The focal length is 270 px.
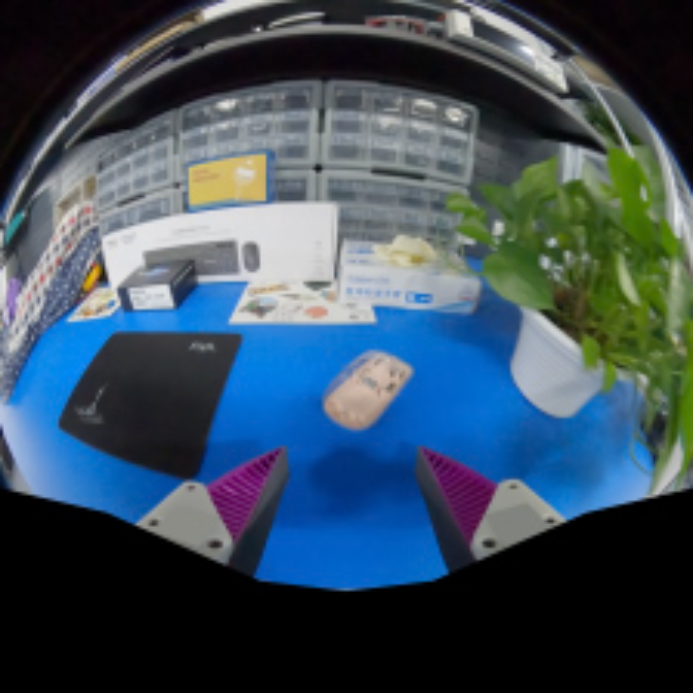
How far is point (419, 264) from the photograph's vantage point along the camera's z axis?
0.394 m

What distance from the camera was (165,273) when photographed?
1.252ft

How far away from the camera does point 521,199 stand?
0.708 feet

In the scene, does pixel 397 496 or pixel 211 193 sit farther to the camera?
pixel 211 193

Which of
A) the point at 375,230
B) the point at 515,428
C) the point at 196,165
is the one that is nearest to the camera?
the point at 515,428

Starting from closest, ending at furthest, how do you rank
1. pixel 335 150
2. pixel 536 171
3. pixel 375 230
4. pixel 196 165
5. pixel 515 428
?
pixel 536 171, pixel 515 428, pixel 196 165, pixel 335 150, pixel 375 230

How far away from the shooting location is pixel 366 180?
41.9cm

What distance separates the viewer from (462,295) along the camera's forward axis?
39.8 centimetres

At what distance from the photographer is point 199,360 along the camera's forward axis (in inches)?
11.63

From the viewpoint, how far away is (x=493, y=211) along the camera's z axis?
58.1 cm

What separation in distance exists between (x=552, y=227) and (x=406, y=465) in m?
0.291

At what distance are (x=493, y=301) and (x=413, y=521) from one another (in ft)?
1.428

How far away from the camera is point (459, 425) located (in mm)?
247

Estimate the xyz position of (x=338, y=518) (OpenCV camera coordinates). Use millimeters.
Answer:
(-6, 130, 174)

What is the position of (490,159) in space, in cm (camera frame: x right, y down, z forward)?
(36.9, -48.0, 49.3)

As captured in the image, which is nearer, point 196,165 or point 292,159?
point 196,165

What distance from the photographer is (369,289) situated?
0.398 metres

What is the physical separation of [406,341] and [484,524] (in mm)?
292

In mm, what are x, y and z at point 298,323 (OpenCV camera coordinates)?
(-67, -31, 370)

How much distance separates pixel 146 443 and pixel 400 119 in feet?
1.935

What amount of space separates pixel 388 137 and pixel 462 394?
16.99 inches

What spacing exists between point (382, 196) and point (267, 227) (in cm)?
21.3

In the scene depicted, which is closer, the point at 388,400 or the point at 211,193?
the point at 388,400
